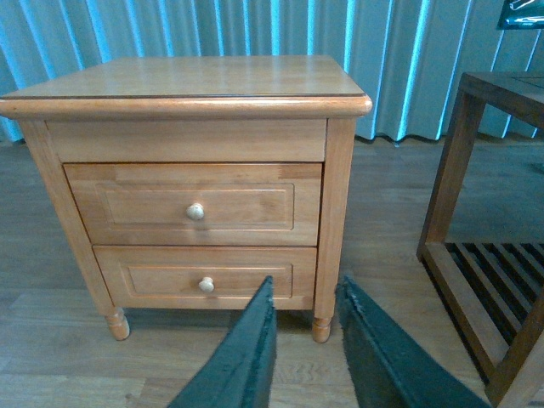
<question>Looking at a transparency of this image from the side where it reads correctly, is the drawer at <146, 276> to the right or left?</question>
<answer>left</answer>
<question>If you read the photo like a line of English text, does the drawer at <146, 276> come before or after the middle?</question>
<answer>before</answer>
